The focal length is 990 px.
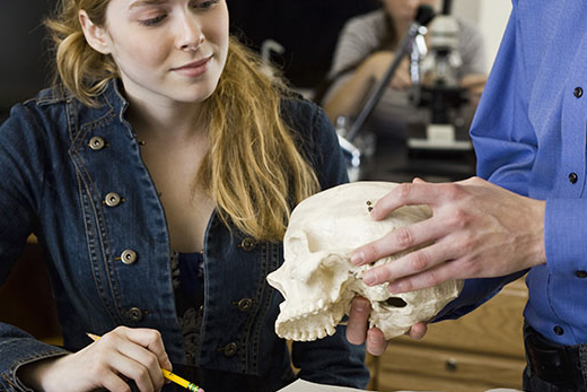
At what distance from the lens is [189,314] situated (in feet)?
5.36

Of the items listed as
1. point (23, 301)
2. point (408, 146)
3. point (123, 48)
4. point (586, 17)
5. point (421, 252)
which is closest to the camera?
point (421, 252)

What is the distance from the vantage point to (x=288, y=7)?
164 inches

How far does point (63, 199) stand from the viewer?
1655mm

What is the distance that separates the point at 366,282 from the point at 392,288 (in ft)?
0.14

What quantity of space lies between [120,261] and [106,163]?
17cm

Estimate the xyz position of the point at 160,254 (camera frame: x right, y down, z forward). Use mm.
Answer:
(-215, 95, 1621)

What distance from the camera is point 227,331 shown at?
1.64m

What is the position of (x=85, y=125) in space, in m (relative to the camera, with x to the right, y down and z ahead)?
(-0.35, -0.12, 1.70)

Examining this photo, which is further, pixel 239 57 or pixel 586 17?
pixel 239 57

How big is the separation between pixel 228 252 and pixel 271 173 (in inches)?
6.2

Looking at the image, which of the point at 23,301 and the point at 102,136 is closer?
the point at 102,136

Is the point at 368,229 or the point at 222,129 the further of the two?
the point at 222,129

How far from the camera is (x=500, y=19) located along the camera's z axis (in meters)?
4.00

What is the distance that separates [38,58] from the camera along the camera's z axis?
139 inches

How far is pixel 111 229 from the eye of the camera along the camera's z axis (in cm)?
164

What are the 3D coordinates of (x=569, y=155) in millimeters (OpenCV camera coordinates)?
(381, -56, 1358)

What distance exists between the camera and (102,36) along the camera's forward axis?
1.72m

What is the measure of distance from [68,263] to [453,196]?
2.53 ft

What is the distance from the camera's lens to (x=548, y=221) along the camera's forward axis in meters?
1.17

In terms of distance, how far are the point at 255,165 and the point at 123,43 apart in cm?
29

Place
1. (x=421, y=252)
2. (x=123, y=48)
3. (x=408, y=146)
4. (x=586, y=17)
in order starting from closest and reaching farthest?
(x=421, y=252) < (x=586, y=17) < (x=123, y=48) < (x=408, y=146)

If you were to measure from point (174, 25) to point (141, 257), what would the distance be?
14.8 inches
